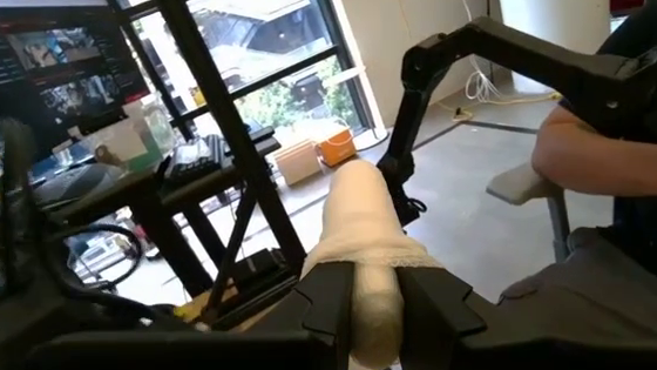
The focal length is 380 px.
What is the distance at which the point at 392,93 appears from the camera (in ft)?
11.293

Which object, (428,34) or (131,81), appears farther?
(428,34)

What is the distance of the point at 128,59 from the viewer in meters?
1.292

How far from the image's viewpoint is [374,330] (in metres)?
0.081

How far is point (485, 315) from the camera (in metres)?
0.064

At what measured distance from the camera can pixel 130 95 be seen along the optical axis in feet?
4.145

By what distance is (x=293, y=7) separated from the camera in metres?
3.272

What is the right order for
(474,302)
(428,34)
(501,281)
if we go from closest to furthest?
(474,302) → (501,281) → (428,34)

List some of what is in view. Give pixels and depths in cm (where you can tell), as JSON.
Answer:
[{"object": "bandage roll", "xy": [365, 251], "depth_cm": 9.3}, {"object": "person", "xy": [617, 182]}]

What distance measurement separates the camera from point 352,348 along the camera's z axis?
0.276ft

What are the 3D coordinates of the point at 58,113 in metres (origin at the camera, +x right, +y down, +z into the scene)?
(-0.689, -0.182, 0.962)

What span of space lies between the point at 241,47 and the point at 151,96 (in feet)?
7.784

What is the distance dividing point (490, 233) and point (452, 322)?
189.8cm

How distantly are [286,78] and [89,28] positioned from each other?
232.6 cm

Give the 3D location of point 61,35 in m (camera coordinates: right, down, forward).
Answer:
(-0.721, -0.401, 1.025)

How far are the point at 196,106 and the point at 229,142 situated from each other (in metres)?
2.775

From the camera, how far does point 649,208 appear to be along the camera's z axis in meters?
0.558

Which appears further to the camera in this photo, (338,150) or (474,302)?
(338,150)
